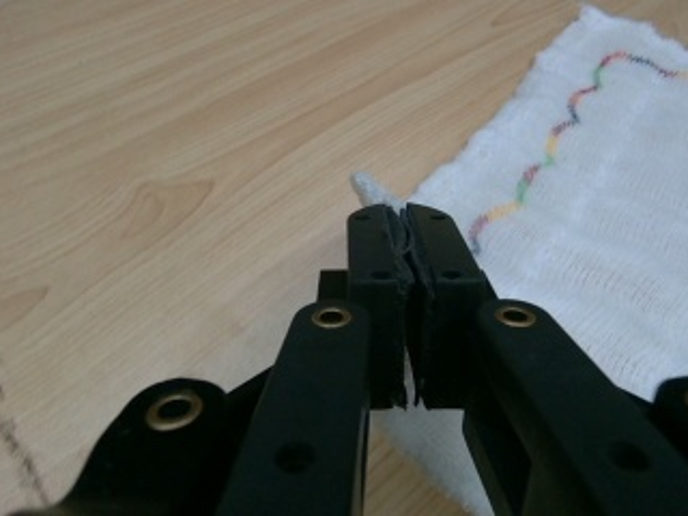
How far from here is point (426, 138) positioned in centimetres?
19.8

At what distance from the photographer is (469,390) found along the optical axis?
0.084 m

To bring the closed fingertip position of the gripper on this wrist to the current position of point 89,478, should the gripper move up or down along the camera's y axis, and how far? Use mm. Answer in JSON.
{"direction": "down", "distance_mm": 17}

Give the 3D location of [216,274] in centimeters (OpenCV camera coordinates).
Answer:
(-4.3, 0.6, 16.1)

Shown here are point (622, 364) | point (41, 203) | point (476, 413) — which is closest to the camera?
point (476, 413)

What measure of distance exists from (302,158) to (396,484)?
12.5 centimetres

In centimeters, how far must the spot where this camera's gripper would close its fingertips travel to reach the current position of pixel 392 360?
3.0

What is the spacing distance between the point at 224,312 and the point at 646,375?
0.134 meters

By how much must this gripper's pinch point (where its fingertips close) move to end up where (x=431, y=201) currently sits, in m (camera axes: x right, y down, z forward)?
(0.019, -0.029, 0.066)

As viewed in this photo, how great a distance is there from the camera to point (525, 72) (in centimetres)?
22.4

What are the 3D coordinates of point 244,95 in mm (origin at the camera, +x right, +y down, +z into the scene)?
(-45, -73, 212)

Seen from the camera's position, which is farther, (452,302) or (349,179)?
(349,179)

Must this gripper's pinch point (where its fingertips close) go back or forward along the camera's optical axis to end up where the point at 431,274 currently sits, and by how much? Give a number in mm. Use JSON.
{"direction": "back", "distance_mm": 26}

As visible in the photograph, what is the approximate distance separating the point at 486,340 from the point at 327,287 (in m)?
0.036

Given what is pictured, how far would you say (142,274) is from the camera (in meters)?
0.161

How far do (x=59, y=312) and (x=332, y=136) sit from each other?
119 mm

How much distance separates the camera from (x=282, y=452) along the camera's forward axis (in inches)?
2.12

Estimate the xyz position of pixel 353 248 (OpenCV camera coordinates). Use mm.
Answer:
(2, -2, 95)

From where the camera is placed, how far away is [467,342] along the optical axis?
0.268ft

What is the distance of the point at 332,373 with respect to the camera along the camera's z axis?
2.57 inches

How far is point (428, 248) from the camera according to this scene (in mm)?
93

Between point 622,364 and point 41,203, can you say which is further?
point 41,203

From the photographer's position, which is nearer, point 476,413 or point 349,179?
point 476,413

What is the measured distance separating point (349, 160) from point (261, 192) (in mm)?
38

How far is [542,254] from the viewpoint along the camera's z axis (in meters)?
0.165

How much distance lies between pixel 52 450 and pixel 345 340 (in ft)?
0.349

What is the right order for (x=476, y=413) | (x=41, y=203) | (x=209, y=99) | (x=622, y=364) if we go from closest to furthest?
(x=476, y=413), (x=622, y=364), (x=41, y=203), (x=209, y=99)
